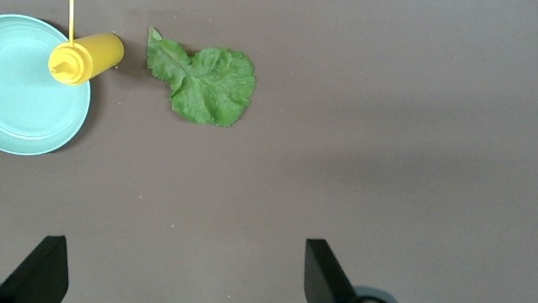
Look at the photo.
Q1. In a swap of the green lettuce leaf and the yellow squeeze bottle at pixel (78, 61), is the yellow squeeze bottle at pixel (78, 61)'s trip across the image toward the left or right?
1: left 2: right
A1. 2

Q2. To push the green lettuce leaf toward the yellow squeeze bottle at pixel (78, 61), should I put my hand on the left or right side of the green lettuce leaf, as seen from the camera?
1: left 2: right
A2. 2

